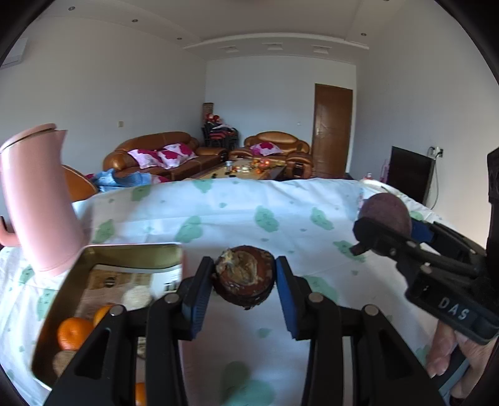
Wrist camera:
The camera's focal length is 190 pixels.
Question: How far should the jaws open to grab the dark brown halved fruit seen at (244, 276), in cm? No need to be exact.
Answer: approx. 4 centimetres

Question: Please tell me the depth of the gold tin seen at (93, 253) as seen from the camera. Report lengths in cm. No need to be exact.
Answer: approx. 20 centimetres

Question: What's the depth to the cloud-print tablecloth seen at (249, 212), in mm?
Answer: approx. 376 millimetres

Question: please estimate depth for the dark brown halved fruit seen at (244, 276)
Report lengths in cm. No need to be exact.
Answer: approx. 10 centimetres

